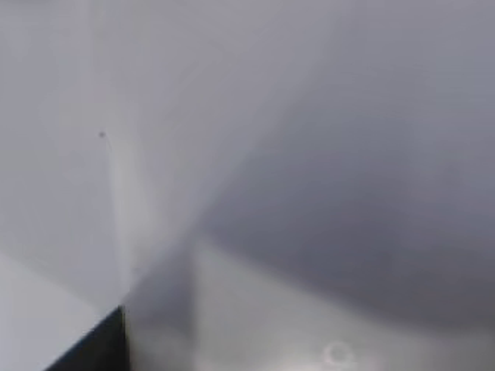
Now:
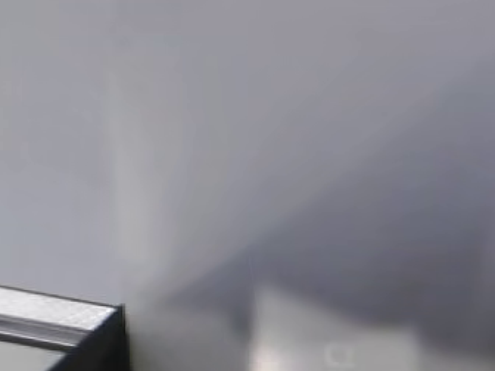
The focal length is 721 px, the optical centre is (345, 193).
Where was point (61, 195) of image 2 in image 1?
out of view
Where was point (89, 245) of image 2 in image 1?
out of view
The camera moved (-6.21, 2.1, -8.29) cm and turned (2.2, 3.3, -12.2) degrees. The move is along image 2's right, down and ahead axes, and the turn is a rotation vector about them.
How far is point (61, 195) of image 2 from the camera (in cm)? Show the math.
Same point in image 1: out of view, so can't triangulate
Depth ≈ 23.3 cm
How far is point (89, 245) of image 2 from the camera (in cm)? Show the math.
Same point in image 1: out of view, so can't triangulate
Depth ≈ 23.7 cm
